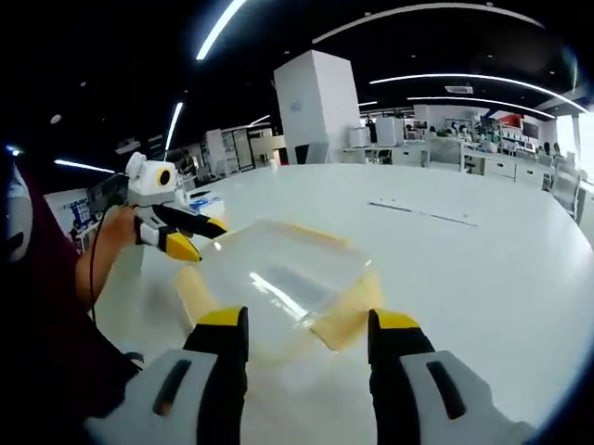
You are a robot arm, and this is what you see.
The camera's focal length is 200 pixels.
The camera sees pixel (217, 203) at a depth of 662 millimetres.
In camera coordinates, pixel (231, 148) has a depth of 5661 millimetres.
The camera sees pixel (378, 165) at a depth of 1035 millimetres.
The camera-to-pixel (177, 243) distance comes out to 193 millimetres.
